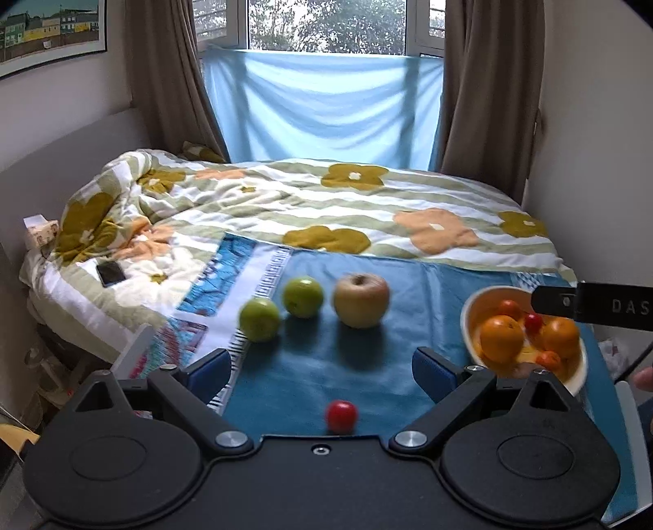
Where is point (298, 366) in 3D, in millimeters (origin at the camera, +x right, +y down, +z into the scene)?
(-27, 99, 346)

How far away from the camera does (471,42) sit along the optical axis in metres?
0.945

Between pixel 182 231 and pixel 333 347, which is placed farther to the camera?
pixel 182 231

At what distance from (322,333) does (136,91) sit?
6.098 feet

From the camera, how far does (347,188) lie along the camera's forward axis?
1.192 metres

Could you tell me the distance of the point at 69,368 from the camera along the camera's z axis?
87.0 centimetres

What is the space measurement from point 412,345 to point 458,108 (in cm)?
137.7

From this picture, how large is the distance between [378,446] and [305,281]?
1.092ft

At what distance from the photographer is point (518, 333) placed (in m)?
0.307

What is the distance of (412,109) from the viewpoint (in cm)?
142.1

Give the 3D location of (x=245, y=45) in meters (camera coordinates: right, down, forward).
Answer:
(-0.424, -1.320, 1.270)

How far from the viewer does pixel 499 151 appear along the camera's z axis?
4.278 ft

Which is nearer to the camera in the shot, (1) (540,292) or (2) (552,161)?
(1) (540,292)

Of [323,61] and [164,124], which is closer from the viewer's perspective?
[323,61]

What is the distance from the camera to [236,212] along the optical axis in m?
1.047

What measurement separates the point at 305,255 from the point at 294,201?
2.149 feet

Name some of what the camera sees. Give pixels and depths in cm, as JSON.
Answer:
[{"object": "flowered quilt", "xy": [367, 204], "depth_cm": 107.1}, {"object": "small red tomato", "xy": [341, 416], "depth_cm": 27.3}, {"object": "blue cloth", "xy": [367, 367], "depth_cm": 34.5}, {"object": "blue sheet", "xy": [327, 106], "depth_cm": 147.3}, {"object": "black phone", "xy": [111, 273], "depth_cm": 78.0}, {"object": "tan apple", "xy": [362, 301], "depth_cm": 35.9}]

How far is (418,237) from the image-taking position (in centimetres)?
91.7
